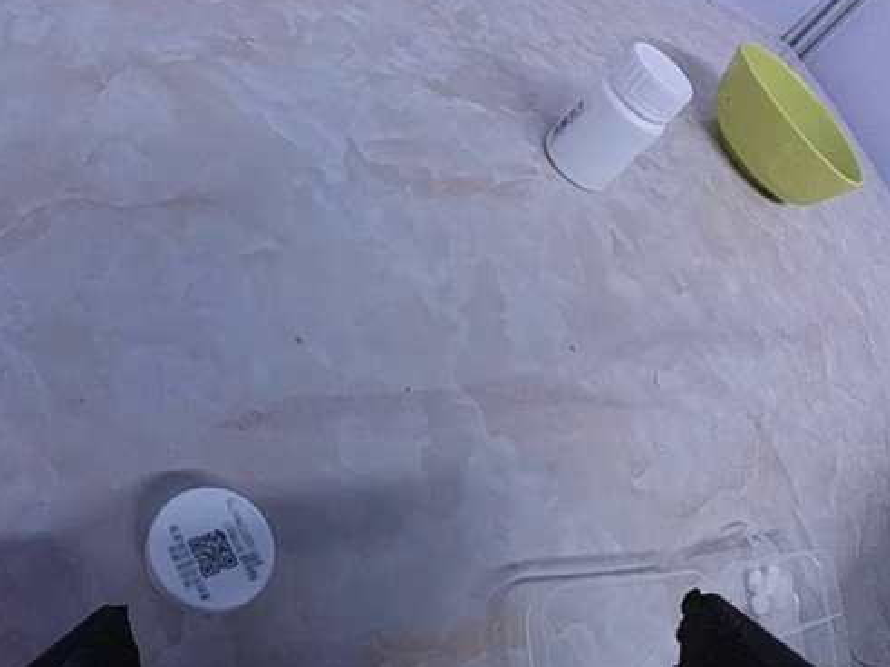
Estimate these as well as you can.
If the small white cap at 649,82 and the round white bottle cap at 211,542 were accidentally swapped, on which side of the round white bottle cap at 211,542 would the small white cap at 649,82 then be, left or right?
a. left b. right
a
Towing the small white cap at 649,82 and the round white bottle cap at 211,542 away from the lens together, is the round white bottle cap at 211,542 the trailing one?
a. no b. yes
b
After a 180-degree roll of the camera about its lens axis, is the small white cap at 649,82 pictured to the right or left of the round white bottle cap at 211,542?
a. right b. left
b
If a sonar at the camera pinged, whose echo would come back last, the round white bottle cap at 211,542 or the small white cap at 649,82?
a. the round white bottle cap b. the small white cap
b
In a coordinate system for this image where y increases upward, would the small white cap at 649,82 get a lower y value than the round white bottle cap at 211,542?
a. no b. yes
a
